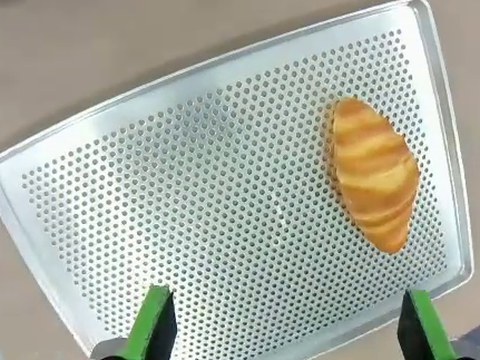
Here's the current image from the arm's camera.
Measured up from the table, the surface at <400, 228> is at 1.5 in.
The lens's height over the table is 12.5 in.
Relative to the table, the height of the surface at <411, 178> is 1.9 in.
